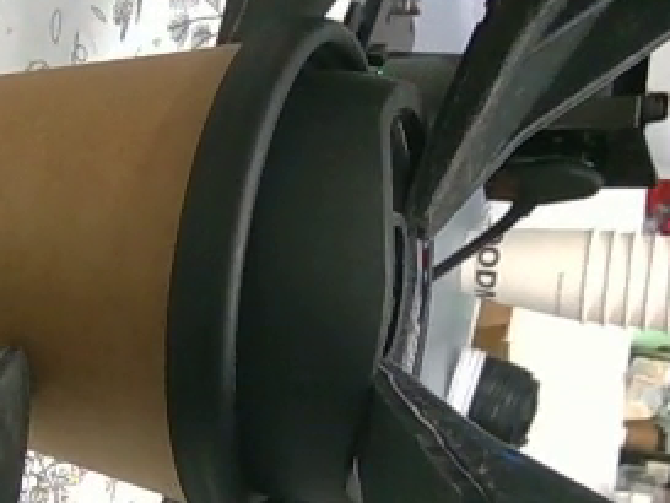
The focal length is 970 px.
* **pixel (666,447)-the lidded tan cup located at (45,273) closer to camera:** The lidded tan cup located at (45,273)
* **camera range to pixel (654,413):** 107.0 in
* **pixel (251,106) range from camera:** 5.2 in
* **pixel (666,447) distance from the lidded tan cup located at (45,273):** 108.1 in
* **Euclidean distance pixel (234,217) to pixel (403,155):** 2.1 in
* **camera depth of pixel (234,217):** 5.0 in
